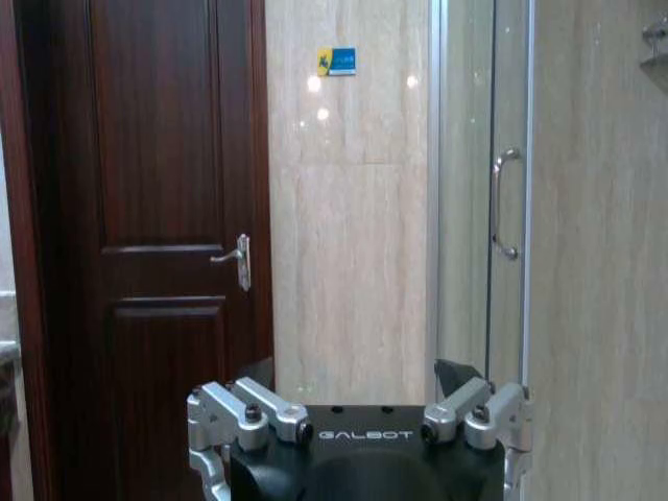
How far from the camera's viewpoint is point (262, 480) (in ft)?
0.365

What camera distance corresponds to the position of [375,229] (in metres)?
1.078

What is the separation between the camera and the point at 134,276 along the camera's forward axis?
1.178 metres

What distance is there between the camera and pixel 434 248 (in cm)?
104.3

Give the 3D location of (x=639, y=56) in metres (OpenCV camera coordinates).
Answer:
(0.921, -0.442, 1.043)

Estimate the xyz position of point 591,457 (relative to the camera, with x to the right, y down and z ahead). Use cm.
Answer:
(84.5, 52.0, 112.3)

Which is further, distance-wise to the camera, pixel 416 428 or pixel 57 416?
pixel 57 416

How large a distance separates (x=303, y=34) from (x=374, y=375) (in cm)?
83.3

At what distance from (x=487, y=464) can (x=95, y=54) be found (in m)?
1.440

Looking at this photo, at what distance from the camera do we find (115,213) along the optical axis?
116.8 centimetres

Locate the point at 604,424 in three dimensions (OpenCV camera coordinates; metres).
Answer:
(0.884, 0.433, 1.116)

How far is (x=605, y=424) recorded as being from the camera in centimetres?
111.6

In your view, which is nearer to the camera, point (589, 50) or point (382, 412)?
point (382, 412)

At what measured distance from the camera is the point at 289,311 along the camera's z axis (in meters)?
1.091

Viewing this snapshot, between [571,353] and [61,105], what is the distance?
180.7 cm

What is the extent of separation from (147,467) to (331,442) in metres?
1.408

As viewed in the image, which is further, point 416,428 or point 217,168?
point 217,168

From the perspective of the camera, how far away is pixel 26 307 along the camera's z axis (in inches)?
42.17

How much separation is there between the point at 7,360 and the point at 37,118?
572mm

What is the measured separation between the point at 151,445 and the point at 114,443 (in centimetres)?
13.7

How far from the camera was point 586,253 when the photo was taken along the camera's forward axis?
1092mm
